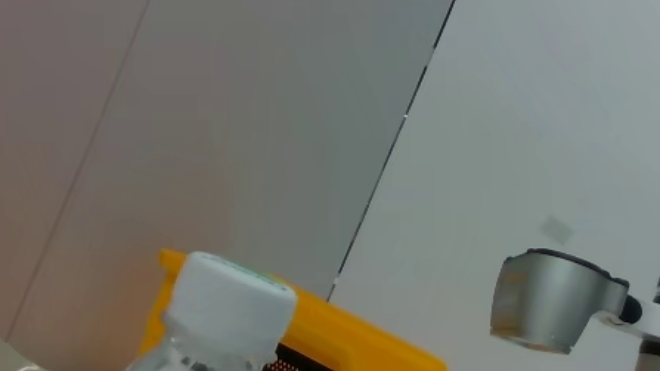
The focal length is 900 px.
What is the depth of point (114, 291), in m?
0.69
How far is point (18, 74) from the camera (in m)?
0.55
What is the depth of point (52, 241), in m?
0.62
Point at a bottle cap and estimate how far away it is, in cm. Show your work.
Pixel: (228, 305)
Edge pixels: (174, 284), (285, 330)
Apparent size = √((285 − 174)² + (330 − 284)²) = 120 px
True size ≈ 3.1 cm
Depth = focal length × true size ÷ apparent size = 900 × 3.1 ÷ 120 = 23.2 cm
